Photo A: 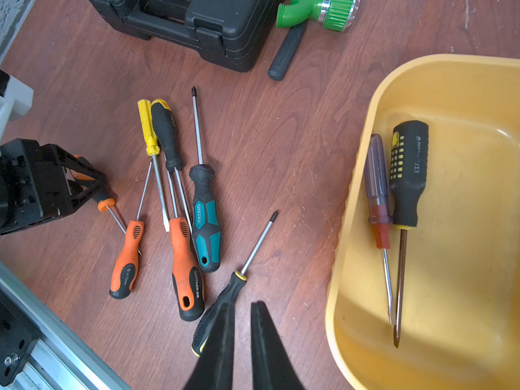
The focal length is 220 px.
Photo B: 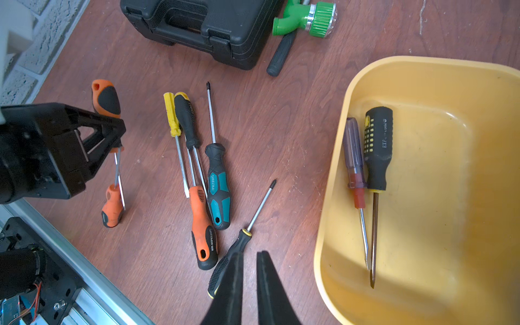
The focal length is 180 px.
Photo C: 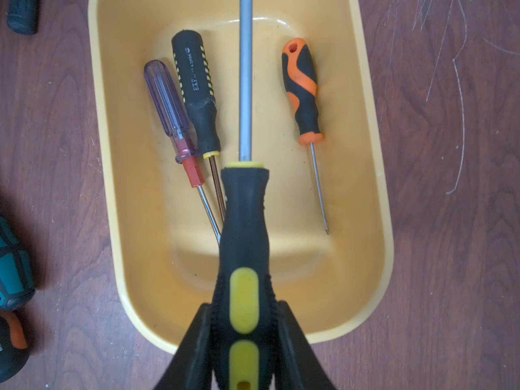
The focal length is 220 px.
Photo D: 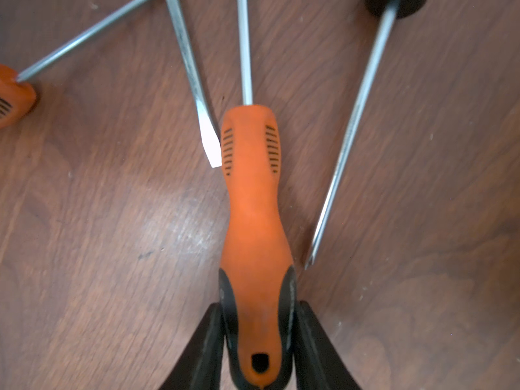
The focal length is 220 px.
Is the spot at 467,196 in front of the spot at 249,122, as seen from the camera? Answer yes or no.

no

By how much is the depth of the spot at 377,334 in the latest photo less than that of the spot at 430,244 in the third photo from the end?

9.4 cm

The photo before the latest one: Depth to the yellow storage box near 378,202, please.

~13.4 cm

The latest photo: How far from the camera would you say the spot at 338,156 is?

~9.3 cm

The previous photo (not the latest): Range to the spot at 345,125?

~15.8 cm

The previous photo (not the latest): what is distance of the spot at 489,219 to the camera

~21.5 cm

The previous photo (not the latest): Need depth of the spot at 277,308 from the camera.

~7.1 cm

